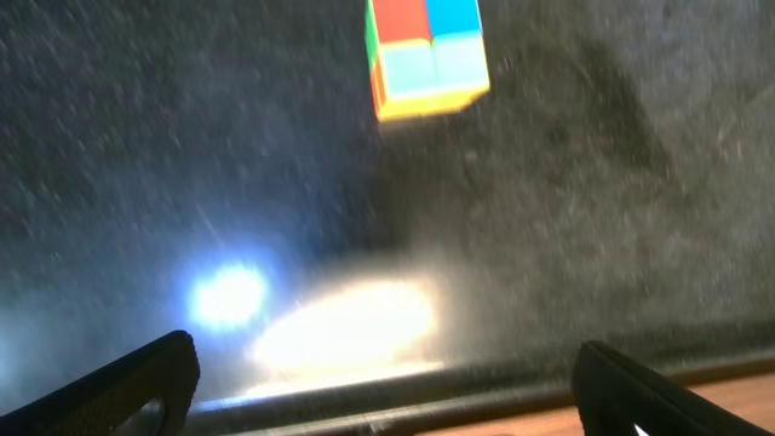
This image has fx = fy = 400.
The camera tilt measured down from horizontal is 85 deg.
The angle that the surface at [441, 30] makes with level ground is 2 deg.
